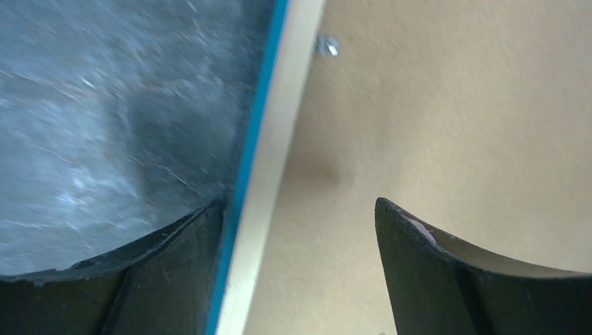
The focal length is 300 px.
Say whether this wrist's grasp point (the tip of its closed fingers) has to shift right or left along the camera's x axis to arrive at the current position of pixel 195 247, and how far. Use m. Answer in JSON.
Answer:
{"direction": "left", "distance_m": 0.036}

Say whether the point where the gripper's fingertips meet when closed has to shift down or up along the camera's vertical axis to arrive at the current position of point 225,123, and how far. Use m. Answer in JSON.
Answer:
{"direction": "up", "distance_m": 0.039}

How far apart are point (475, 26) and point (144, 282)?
20.4 cm

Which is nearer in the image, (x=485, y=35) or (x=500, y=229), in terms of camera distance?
(x=485, y=35)

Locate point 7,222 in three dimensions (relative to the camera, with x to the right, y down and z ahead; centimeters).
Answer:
(-11.8, 2.2, 12.0)

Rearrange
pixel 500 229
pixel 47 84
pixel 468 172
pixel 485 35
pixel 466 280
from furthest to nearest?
pixel 500 229
pixel 468 172
pixel 485 35
pixel 47 84
pixel 466 280

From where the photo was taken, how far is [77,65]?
0.373 feet

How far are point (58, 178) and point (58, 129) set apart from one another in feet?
0.067

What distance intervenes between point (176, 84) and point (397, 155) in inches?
5.00

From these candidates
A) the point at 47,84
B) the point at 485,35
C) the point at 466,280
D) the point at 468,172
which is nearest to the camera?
the point at 466,280

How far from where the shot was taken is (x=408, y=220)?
0.358 ft

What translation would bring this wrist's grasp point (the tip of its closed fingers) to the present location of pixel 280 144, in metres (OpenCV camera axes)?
(-0.008, -0.031, 0.000)

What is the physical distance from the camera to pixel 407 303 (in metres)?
0.103

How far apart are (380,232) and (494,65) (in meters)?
0.137

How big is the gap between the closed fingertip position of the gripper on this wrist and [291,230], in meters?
0.028

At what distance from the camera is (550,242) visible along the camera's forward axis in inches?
11.02

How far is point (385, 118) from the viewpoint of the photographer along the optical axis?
172 millimetres

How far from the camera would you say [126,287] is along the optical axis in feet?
0.216

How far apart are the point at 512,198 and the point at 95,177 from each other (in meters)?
0.277

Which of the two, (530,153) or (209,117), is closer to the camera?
(209,117)

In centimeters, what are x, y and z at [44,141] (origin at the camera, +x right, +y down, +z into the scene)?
(-10.0, -1.1, 11.7)

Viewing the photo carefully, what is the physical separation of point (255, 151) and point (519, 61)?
0.182 meters

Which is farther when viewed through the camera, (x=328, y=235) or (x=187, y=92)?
(x=328, y=235)

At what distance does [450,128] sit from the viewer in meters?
0.192

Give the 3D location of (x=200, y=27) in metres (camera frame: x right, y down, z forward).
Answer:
(-0.042, -0.059, 0.125)

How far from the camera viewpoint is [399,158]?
184 millimetres

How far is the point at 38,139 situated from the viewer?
0.381 ft
